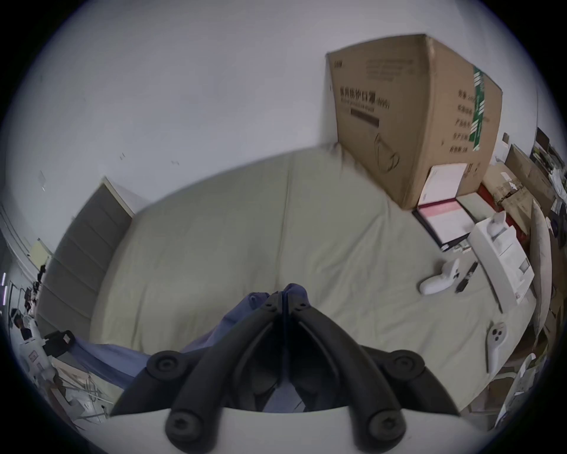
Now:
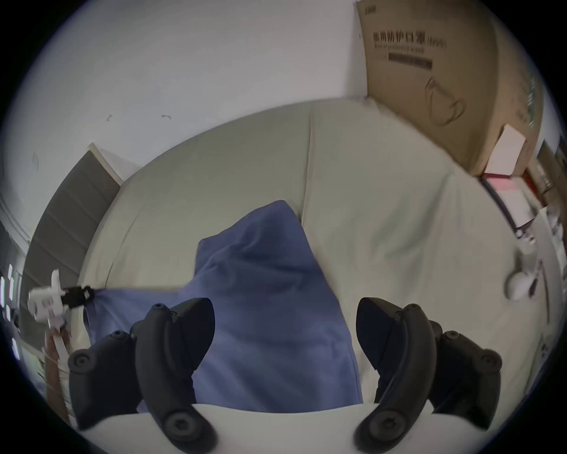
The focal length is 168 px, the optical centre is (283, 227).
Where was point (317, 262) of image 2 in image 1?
[285, 274]
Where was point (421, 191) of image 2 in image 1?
[352, 230]
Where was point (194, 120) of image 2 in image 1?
[199, 167]
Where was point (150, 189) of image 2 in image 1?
[169, 226]
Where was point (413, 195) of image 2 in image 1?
[345, 234]
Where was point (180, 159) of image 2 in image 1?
[192, 202]
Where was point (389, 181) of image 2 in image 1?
[331, 226]
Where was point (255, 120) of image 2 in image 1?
[248, 172]
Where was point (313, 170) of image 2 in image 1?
[286, 221]
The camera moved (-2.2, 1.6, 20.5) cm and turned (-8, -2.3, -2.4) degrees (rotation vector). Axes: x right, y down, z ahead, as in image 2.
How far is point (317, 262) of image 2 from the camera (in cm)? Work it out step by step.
Same point in image 1: (285, 274)
Lens distortion: small
Without the rotation = (285, 274) rotated by (8, 2.3, 2.4) degrees = (290, 250)
Disparity in x = 290 - 317 = -27 px
Pixels from centre = 290 - 283 = 7 px
Depth = (focal length * move right - pixels from centre * move ahead) / disparity = (168 * (-2.2) - 7 * 20.5) / (-27) = (-369.6 - 143.5) / (-27) = -513.1 / (-27) = 19.0 cm
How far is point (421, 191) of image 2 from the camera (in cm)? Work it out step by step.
Same point in image 1: (352, 230)
Lens distortion: too large to triangulate
Estimated depth ≈ 20.7 cm
